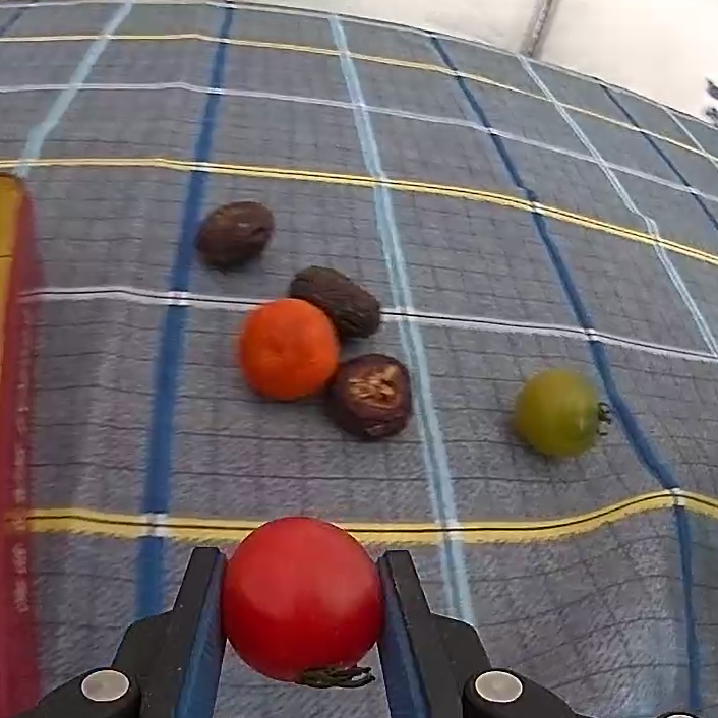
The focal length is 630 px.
The dark brown fruit at (354,309) is the target; the vertical direction the red fruit at (303,603) needs to travel in the image is up.
The dark brown fruit at (354,309) reaches the orange fruit at (286,342) after moving, by the camera's directions, 2.7 centimetres left, 1.6 centimetres down and 2.4 centimetres back.
the orange fruit at (286,342) is the destination; in depth from the camera, the red fruit at (303,603) goes farther
